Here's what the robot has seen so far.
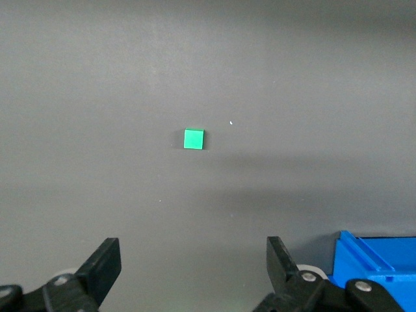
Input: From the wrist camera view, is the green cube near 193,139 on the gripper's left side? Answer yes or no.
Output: Yes
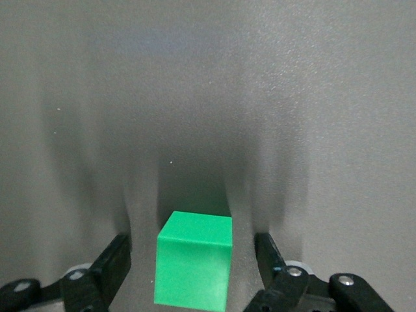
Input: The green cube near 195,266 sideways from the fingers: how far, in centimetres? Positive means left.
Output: -0.4
